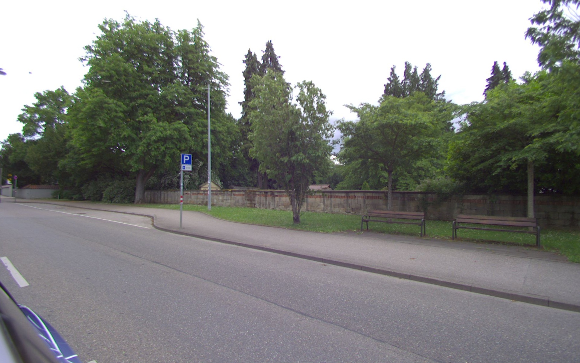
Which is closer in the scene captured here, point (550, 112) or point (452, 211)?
point (550, 112)

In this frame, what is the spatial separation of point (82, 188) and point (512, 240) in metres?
45.7

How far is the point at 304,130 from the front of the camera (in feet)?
38.2

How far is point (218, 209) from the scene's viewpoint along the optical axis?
22.1m

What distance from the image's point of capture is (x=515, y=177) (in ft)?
39.5

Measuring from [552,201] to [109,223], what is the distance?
62.9ft

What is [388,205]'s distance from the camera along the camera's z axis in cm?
1571

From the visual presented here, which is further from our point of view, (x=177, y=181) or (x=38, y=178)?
(x=38, y=178)

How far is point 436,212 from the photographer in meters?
14.4

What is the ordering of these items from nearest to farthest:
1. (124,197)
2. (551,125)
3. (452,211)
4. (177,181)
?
(551,125)
(452,211)
(177,181)
(124,197)

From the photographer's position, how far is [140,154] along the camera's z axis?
24837mm

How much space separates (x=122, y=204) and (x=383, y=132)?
2794 centimetres

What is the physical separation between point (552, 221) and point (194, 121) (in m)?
26.9

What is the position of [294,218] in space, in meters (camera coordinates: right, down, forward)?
(0.47, 1.89, 15.38)

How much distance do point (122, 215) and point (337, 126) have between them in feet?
51.4

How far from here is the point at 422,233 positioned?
10533 millimetres

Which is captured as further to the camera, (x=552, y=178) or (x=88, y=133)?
(x=88, y=133)

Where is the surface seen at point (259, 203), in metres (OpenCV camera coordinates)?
(-1.82, 1.55, 21.23)

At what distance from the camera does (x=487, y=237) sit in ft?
32.0

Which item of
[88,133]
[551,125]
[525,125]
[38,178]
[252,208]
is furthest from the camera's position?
[38,178]

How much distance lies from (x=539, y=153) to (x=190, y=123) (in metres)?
24.8

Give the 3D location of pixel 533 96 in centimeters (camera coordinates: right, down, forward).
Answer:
(844, -279, 1025)

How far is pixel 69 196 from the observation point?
38.2 m
